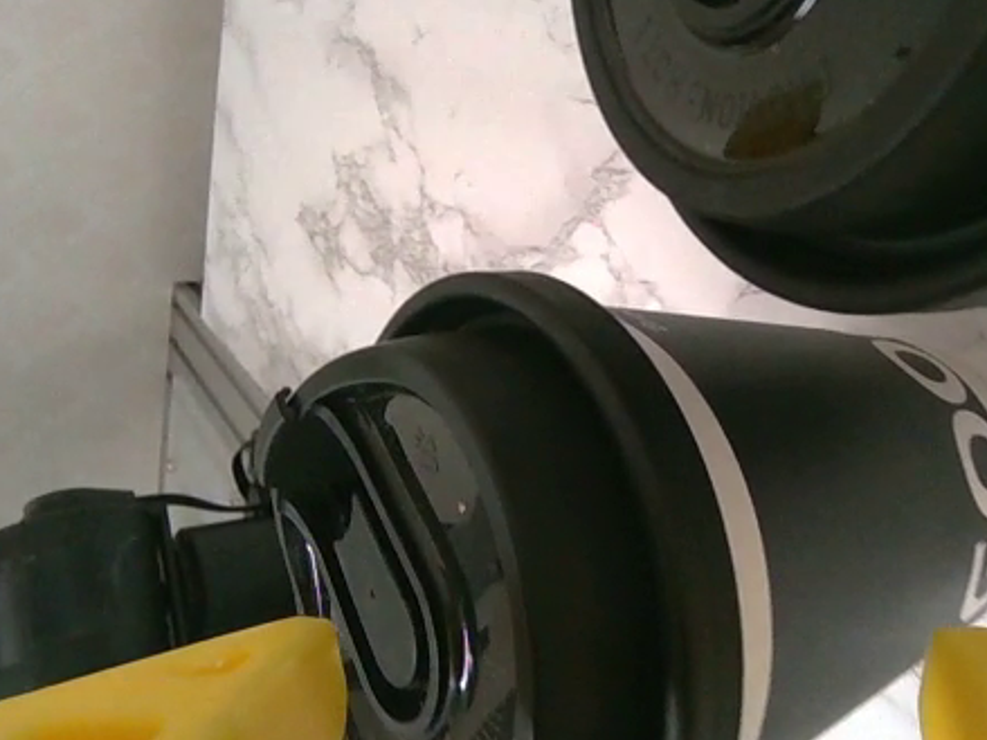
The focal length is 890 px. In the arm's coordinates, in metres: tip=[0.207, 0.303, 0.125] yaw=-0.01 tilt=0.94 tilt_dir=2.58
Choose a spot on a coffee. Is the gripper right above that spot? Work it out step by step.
Coffee: pixel (808, 520)
Where the gripper would land: (634, 665)
Error right in the image ≈ -0.001 m
Error up in the image ≈ 0.011 m
Image right, in the arm's axes = (cos(yaw), sin(yaw)) = (cos(-0.01), sin(-0.01)) = (1.000, -0.010)
Image up, in the arm's axes = (-sin(yaw), cos(yaw)) = (0.010, 1.000)
Move = error right × image right + error up × image up = -0.001 × (1.000, -0.010) + 0.011 × (0.010, 1.000) = (-0.001, 0.011) m
Goal = tip + move = (0.207, 0.303) + (-0.001, 0.011) = (0.206, 0.314) m
Distance to move = √((-0.001)² + 0.011²) = 0.011 m
Lined up (within 0.02 m)? 0.011 < 0.02, so yes
